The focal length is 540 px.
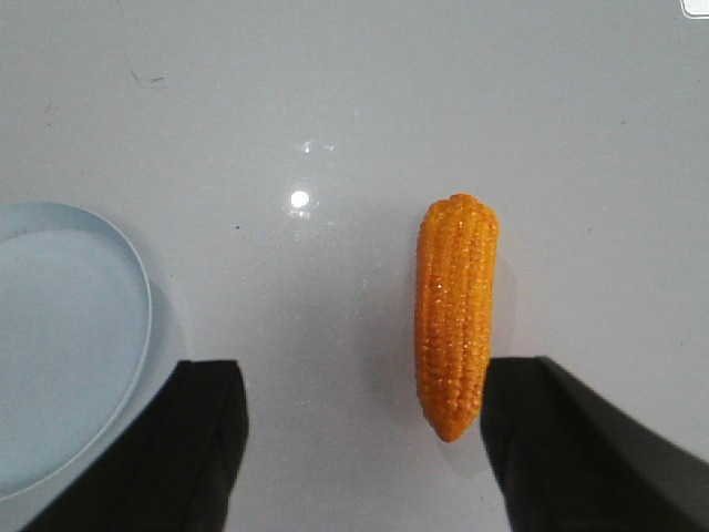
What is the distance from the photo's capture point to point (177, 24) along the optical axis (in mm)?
468

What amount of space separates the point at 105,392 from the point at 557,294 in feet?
0.932

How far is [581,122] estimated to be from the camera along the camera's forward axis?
14.86 inches

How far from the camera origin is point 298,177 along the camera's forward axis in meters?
0.390

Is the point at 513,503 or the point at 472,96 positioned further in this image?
the point at 472,96

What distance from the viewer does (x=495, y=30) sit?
420mm

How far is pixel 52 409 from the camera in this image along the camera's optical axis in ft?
1.117

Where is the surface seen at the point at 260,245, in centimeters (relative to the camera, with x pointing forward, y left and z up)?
(37.1, 6.1, 0.5)

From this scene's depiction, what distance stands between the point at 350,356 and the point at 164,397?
0.239 m

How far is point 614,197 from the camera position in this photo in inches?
13.86

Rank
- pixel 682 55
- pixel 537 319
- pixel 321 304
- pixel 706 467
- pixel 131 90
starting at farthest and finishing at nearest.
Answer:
pixel 131 90 → pixel 682 55 → pixel 321 304 → pixel 537 319 → pixel 706 467

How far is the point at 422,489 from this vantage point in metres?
0.298

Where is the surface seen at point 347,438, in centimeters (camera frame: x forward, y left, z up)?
(31.4, 0.2, -10.6)

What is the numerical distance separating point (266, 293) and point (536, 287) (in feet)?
0.559

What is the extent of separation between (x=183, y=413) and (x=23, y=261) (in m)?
0.358

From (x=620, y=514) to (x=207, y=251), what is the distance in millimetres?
332

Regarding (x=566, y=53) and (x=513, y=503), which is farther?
(x=566, y=53)

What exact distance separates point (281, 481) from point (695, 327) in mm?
250

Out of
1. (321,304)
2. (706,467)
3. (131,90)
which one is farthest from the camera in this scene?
(131,90)

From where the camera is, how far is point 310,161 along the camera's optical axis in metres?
0.394

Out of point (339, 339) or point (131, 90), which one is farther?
point (131, 90)

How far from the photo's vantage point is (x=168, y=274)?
1.217ft

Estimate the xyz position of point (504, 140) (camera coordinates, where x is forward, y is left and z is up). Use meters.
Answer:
(0.380, -0.107, 0.078)
